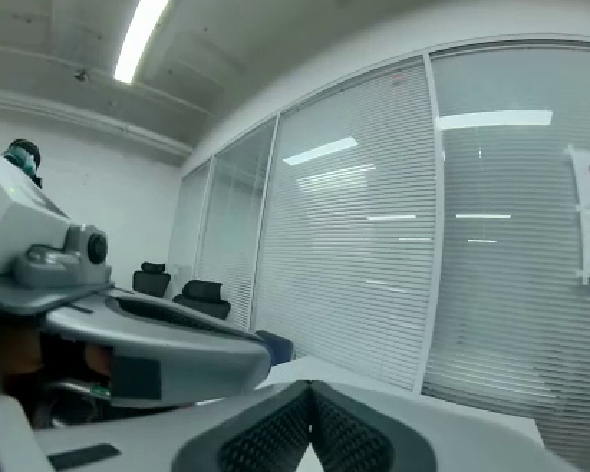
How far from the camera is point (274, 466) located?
0.058 m

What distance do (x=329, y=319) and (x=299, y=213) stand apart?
2.077 ft

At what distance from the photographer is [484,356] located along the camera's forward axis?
0.508 meters

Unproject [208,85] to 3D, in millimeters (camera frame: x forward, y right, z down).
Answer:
(2919, -1294, -2297)

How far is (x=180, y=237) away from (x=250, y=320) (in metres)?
1.990

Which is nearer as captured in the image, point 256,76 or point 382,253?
point 382,253

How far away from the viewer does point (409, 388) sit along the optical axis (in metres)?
0.637

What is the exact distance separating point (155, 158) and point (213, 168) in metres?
1.587

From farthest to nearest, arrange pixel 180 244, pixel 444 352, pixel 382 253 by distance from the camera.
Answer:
pixel 180 244
pixel 382 253
pixel 444 352

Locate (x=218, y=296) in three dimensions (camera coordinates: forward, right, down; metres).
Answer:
(1.603, -0.604, 0.459)

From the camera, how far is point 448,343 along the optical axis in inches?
23.94

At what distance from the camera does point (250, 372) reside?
0.083 metres

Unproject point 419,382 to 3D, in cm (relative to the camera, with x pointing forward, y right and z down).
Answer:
(61.0, 46.9, 53.5)

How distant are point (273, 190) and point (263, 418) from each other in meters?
1.506

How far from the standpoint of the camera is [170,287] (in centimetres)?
270.8

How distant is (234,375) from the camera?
7.8cm

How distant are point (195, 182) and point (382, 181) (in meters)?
2.529

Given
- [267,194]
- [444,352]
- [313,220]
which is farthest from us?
[267,194]

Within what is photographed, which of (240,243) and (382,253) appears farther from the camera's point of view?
(240,243)

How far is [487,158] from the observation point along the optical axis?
0.652 m

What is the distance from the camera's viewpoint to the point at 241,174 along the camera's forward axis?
1.906 m

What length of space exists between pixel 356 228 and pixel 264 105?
157.1cm

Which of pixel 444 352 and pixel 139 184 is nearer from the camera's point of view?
pixel 444 352
